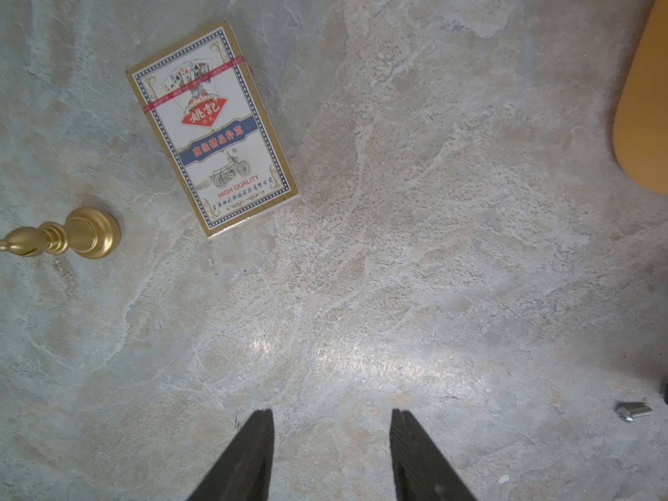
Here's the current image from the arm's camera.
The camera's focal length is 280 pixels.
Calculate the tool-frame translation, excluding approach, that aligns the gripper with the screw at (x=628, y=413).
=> right: 21.1 centimeters, then down: 9.9 centimeters
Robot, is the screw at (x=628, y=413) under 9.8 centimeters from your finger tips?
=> no
